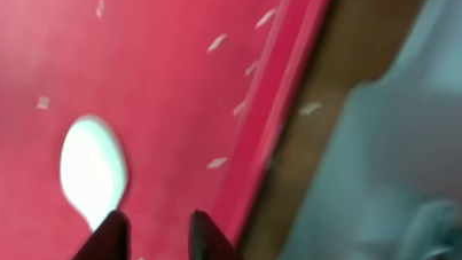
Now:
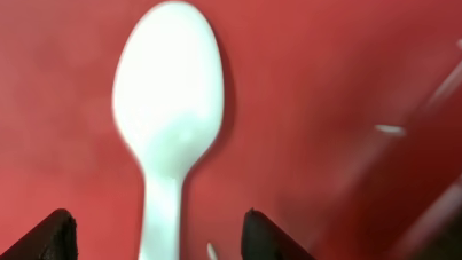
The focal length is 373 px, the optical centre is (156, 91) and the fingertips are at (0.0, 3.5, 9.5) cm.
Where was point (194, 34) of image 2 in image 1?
[102, 131]
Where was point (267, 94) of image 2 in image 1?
[147, 157]
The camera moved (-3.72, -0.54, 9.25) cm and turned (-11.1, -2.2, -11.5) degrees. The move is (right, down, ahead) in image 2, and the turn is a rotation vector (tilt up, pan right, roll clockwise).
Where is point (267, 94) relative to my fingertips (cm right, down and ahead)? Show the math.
In image 1: (147, 157)
Lens distortion: small
Without the rotation = (147, 157) rotated by (11.1, 2.2, 11.5) degrees = (156, 83)
Shift in x = 156 − 267 = -111 px
Pixels from centre = 156 − 156 = 0 px
Depth = (focal length × move right − pixels from centre × move ahead) / shift = (373 × (-3.72) − 0 × 9.25) / (-111) = (-1387.56 − 0) / (-111) = -1387.56 / (-111) = 12.5 cm
Right of the camera = (x − centre x) × depth / focal length = (267 − 156) × 12.5 / 373 = 3.7 cm
Down from the camera = (y − centre y) × depth / focal length = (94 − 91) × 12.5 / 373 = 0.1 cm
Offset = (right, down, depth) − fingertips = (3.7, 0.1, 12.5) − (0.0, 3.5, 9.5) = (3.7, -3.4, 3.0) cm
If I closed now, would that point be between the fingertips? no
